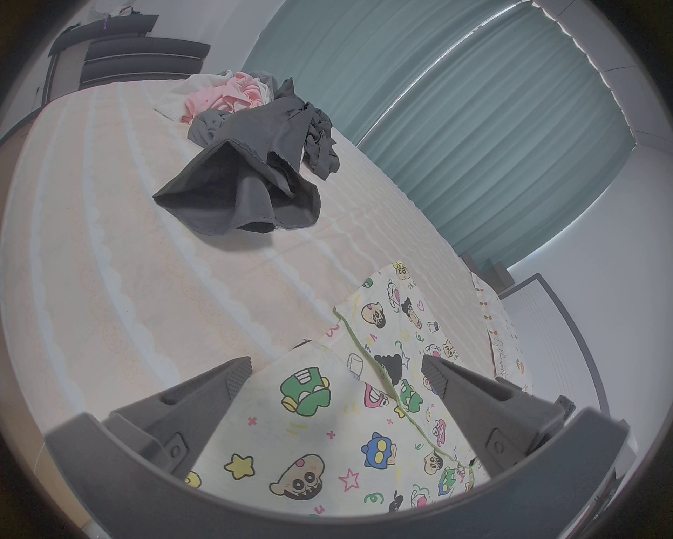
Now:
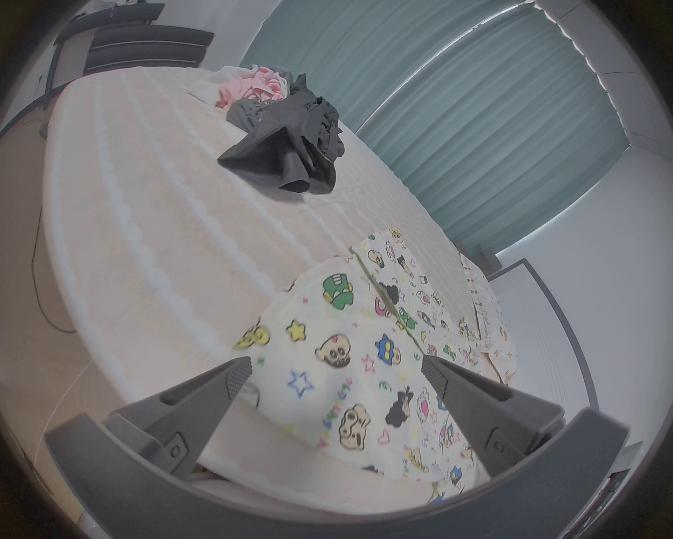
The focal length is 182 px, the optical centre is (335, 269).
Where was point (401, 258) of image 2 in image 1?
[406, 302]
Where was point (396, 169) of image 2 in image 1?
[400, 182]
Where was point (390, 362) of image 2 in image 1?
[384, 465]
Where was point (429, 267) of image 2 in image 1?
[440, 301]
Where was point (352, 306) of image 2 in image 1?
[328, 409]
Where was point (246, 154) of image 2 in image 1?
[184, 186]
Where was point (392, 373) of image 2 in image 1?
[385, 478]
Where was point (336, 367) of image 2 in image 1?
[302, 499]
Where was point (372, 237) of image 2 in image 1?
[369, 283]
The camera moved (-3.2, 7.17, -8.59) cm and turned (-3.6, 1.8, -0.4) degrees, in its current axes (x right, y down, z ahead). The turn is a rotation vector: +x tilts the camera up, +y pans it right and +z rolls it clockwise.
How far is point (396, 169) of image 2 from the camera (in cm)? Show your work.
Match in image 1: (400, 182)
Lens distortion: too large to triangulate
Estimated depth ≈ 135.8 cm
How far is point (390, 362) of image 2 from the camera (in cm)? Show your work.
Match in image 1: (384, 465)
Lens distortion: too large to triangulate
Estimated depth ≈ 23.0 cm
